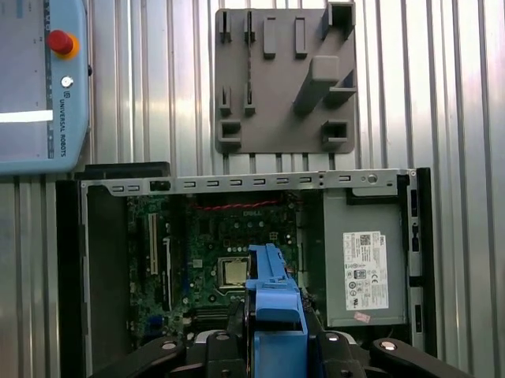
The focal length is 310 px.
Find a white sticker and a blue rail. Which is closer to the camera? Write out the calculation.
White sticker: at (364, 267), depth ≈ 31.0 cm
Blue rail: at (273, 299), depth ≈ 13.5 cm
Compare the depths: 13.5 < 31.0
Closer to the camera: blue rail
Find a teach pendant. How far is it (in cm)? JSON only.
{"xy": [40, 78], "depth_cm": 43.2}
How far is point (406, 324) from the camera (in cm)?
30.7
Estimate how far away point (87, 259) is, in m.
0.301
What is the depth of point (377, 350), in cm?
10.7
